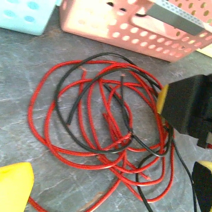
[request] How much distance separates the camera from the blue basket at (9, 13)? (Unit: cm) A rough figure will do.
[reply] Roughly 14 cm.
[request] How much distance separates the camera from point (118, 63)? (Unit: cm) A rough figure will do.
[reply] Roughly 21 cm.
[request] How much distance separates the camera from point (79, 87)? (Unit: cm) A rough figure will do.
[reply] Roughly 18 cm.
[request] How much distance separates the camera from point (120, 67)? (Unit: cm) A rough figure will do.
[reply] Roughly 21 cm.
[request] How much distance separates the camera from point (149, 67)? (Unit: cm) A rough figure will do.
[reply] Roughly 25 cm.
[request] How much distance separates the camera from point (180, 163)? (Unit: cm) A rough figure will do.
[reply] Roughly 22 cm.
